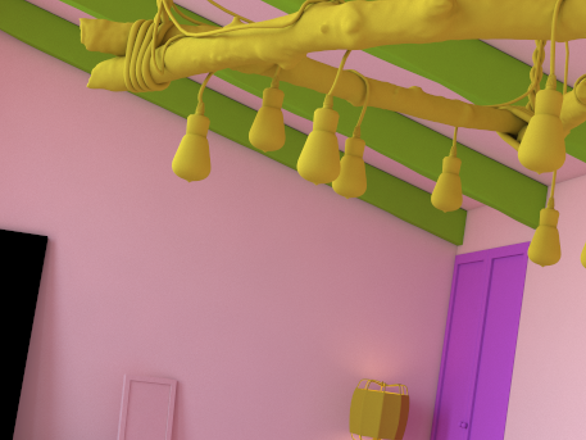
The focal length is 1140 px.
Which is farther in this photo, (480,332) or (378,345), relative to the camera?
(378,345)

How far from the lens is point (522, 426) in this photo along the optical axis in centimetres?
712

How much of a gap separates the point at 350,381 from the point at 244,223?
1.50 m

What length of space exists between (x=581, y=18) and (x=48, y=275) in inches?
268

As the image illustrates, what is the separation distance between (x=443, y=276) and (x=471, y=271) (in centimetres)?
43

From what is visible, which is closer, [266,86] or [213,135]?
[266,86]

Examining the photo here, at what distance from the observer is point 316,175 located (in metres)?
2.63

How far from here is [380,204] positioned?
9.01m

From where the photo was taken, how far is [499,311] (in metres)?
7.99

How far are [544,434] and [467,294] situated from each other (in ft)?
7.15

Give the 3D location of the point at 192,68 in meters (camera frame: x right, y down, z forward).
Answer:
(-0.26, -0.39, 3.03)

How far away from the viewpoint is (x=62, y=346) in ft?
28.4

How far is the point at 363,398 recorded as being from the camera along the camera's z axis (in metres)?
8.53

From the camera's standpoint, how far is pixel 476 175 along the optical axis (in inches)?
289

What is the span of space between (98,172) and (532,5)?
668 cm

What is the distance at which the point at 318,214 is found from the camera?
906 centimetres

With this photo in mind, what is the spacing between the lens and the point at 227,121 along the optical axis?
8.88 meters

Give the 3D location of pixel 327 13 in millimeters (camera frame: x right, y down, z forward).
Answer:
(81, -470, 2633)

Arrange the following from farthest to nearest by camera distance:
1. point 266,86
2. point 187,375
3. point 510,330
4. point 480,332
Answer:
point 187,375
point 480,332
point 510,330
point 266,86

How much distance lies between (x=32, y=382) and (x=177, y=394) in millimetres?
1057

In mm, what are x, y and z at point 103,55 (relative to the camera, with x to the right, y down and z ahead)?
(-1400, -1215, 8767)

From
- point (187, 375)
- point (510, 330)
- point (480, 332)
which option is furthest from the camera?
point (187, 375)
